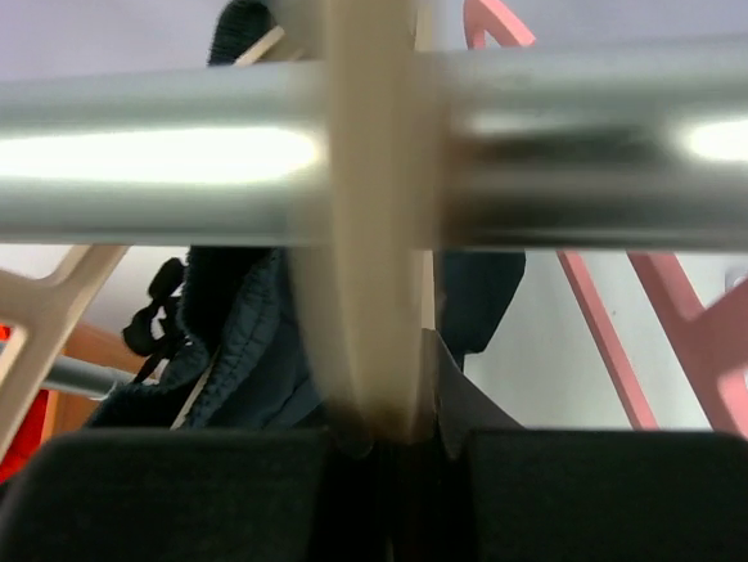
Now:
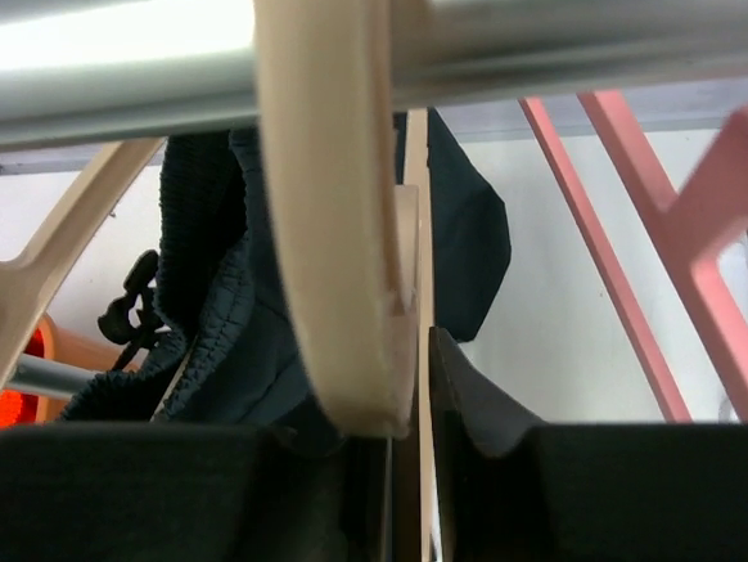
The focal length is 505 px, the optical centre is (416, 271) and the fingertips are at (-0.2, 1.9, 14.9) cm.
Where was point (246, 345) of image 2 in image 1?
[266, 363]
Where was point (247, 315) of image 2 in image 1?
[271, 335]
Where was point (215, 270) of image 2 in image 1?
[239, 285]
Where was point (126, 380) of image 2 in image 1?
[148, 392]
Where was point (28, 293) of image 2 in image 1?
[59, 309]
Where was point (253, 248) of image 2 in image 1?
[279, 268]
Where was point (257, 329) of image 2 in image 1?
[277, 347]
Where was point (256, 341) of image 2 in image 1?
[274, 358]
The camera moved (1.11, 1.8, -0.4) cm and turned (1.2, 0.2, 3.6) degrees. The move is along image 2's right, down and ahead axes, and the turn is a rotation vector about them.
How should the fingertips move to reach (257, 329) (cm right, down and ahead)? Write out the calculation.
In image 1: (277, 347)
Lens distortion: small
With the camera's turn undone = (277, 347) rotated by (-1.2, -0.2, -3.6) degrees = (280, 367)
Parallax in y = 367 - 329 = 38 px
Pixels from centre = 367 - 271 = 96 px
Depth = (focal length * move down - pixels from centre * move ahead) / parallax = (505 * 1.8 - 96 * (-0.4)) / 38 = (909 - (-38.4)) / 38 = 947.4 / 38 = 24.9 cm
Right of the camera = (x - centre x) * depth / focal length = (257 - 416) * 24.9 / 505 = -7.8 cm
Down from the camera = (y - centre y) * depth / focal length = (329 - 271) * 24.9 / 505 = 2.9 cm
Offset = (right, down, depth) - fingertips = (-7.8, 2.9, 24.9) - (-0.2, 1.9, 14.9) = (-7.6, 1.0, 10.0) cm
Would the fingertips close on that exact spot? no
